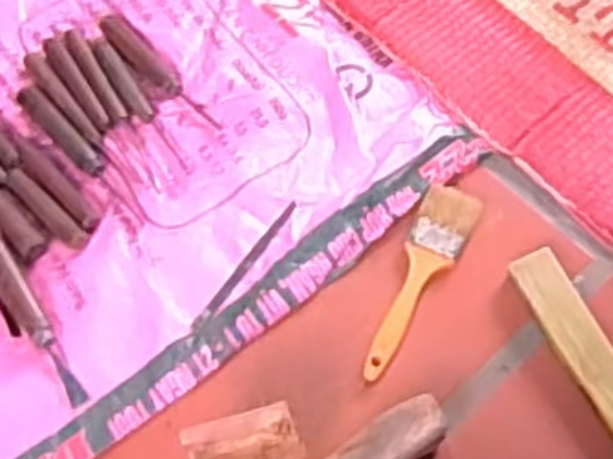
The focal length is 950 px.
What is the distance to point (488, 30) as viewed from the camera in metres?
0.90

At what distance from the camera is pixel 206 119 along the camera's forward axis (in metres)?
0.87

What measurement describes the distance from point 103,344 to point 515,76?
17.13 inches

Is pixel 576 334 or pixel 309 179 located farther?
pixel 309 179

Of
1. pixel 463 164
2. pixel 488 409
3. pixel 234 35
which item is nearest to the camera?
pixel 488 409

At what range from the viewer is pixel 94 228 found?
2.714ft

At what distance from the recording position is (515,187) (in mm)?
811

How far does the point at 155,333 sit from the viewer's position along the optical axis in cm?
77.7

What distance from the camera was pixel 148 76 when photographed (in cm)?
89.9

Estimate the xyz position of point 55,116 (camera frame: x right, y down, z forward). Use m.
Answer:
(-0.225, -0.102, 0.884)

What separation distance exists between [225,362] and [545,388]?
249 millimetres

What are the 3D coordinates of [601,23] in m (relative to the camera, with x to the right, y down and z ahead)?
(0.283, -0.198, 0.891)

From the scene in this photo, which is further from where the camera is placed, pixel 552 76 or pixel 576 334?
pixel 552 76

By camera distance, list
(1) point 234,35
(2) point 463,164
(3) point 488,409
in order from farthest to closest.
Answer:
(1) point 234,35, (2) point 463,164, (3) point 488,409

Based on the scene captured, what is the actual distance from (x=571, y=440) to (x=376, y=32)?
16.75 inches

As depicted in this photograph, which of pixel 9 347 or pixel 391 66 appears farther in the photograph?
pixel 391 66

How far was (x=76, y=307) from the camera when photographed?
0.79 meters

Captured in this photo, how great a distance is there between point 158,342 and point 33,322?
0.10 metres

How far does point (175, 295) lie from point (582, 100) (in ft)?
1.32

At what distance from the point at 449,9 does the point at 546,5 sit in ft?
0.31

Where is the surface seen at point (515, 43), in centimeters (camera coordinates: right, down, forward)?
(19.8, -17.6, 88.9)

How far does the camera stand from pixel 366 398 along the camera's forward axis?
2.393 feet

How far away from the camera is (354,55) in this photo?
0.89 m
